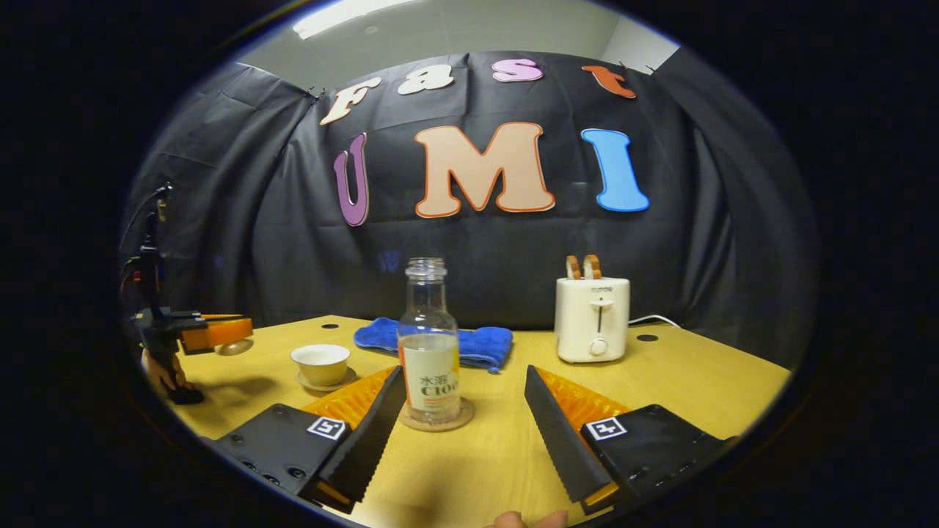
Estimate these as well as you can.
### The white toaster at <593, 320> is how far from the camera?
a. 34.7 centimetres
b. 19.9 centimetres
a. 34.7 centimetres

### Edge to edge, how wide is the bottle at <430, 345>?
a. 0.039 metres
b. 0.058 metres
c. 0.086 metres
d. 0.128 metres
b. 0.058 metres

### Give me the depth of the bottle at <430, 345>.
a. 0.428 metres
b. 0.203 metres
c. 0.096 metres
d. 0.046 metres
b. 0.203 metres

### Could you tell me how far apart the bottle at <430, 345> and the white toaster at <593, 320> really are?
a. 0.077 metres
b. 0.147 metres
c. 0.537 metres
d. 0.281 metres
d. 0.281 metres

